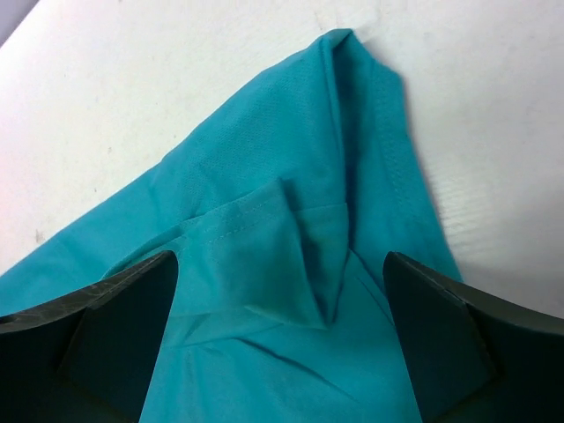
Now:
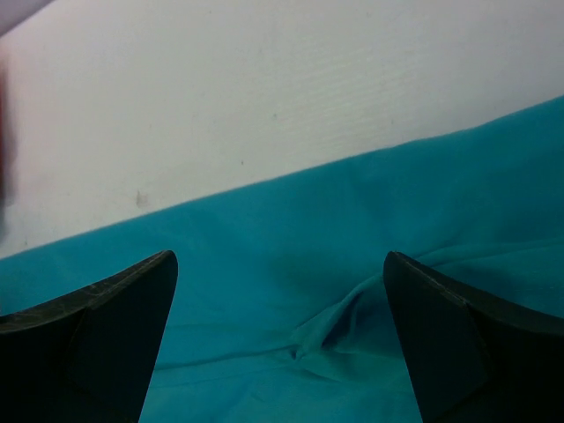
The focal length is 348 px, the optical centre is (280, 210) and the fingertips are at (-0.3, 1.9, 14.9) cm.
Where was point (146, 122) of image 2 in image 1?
[36, 172]
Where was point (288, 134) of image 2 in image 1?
[119, 161]
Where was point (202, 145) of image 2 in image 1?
[71, 183]
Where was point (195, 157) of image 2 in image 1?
[67, 193]
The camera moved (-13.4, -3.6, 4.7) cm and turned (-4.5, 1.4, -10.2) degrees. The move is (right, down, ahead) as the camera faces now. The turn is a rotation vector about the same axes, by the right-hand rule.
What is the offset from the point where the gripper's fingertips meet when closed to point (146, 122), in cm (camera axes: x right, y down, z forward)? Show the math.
In image 1: (36, 172)
Lens distortion: small
Corrected for the turn = (36, 172) rotated by (4.5, -1.4, 10.2) degrees = (32, 98)
Disparity in x = 32 − 146 = -114 px
Pixels from centre = 32 − 280 = -248 px
Depth = (focal length × move right − pixels from centre × move ahead) ÷ disparity = (348 × (-13.4) − (-248) × 4.7) ÷ (-114) = (-4663.2 − (-1165.6)) ÷ (-114) = -3497.6 ÷ (-114) = 30.7 cm
Right of the camera = (x − centre x) × depth ÷ focal length = (146 − 280) × 30.7 ÷ 348 = -11.8 cm
Down from the camera = (y − centre y) × depth ÷ focal length = (122 − 210) × 30.7 ÷ 348 = -7.8 cm
From the fingertips = (right, down, depth) − fingertips = (-11.8, -7.8, 30.7) − (-0.3, 1.9, 14.9) = (-11.5, -9.7, 15.8) cm
Is that point where the fingertips would close? no
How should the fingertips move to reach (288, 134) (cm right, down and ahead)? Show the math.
In image 1: (119, 161)
Lens distortion: small
Corrected for the turn = (119, 161) rotated by (4.5, -1.4, 10.2) degrees = (120, 103)
Disparity in x = 120 − 288 = -168 px
Pixels from centre = 120 − 280 = -160 px
Depth = (focal length × move right − pixels from centre × move ahead) ÷ disparity = (348 × (-13.4) − (-160) × 4.7) ÷ (-168) = (-4663.2 − (-752)) ÷ (-168) = -3911.2 ÷ (-168) = 23.3 cm
Right of the camera = (x − centre x) × depth ÷ focal length = (288 − 280) × 23.3 ÷ 348 = 0.5 cm
Down from the camera = (y − centre y) × depth ÷ focal length = (134 − 210) × 23.3 ÷ 348 = -5.1 cm
From the fingertips = (right, down, depth) − fingertips = (0.5, -5.1, 23.3) − (-0.3, 1.9, 14.9) = (0.8, -7.0, 8.4) cm
Is that point where the fingertips would close? no
